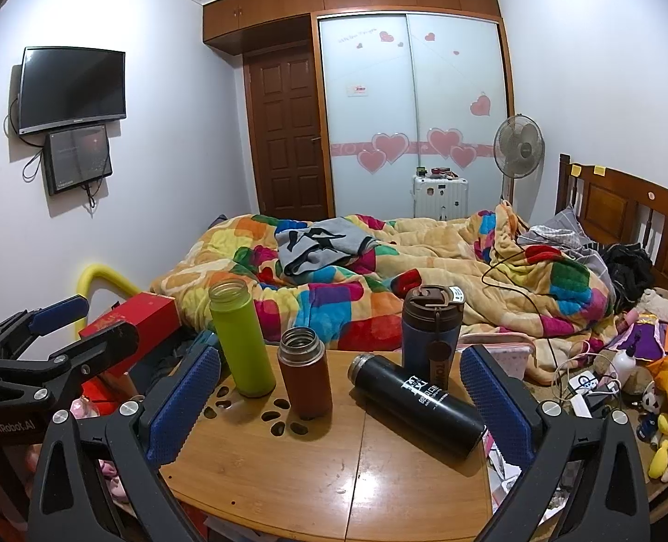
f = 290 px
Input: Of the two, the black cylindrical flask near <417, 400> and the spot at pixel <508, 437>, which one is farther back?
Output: the black cylindrical flask near <417, 400>
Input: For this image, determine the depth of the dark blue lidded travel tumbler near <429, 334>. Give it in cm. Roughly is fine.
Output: around 34 cm
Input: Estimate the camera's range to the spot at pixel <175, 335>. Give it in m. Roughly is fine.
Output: around 0.74 m
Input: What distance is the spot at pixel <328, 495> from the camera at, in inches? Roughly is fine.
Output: around 10 in
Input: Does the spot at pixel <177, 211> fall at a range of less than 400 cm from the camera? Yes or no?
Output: yes
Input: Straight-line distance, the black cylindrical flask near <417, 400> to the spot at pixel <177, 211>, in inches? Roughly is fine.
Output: around 80 in
